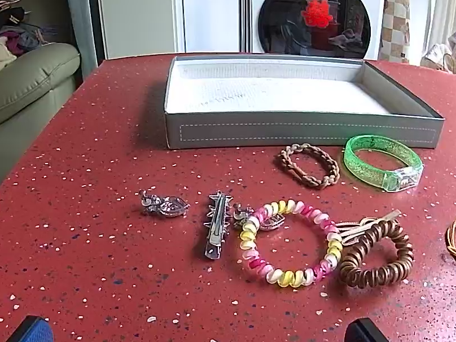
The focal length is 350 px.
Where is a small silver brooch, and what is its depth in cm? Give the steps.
Position in the image: (162, 203)
Edge pixels: (141, 201), (186, 210)
Size in pixels = sqrt((186 - 141)**2 + (210 - 201)**2) = 46 px
Real size ~ 3.3 cm
Distance = focal length * real size / size in pixels = 350 * 3.3 / 46 = 25.1 cm
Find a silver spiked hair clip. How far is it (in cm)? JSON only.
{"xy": [215, 224], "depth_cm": 21.9}
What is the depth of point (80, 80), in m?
1.209
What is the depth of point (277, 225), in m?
0.223
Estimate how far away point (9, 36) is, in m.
0.970
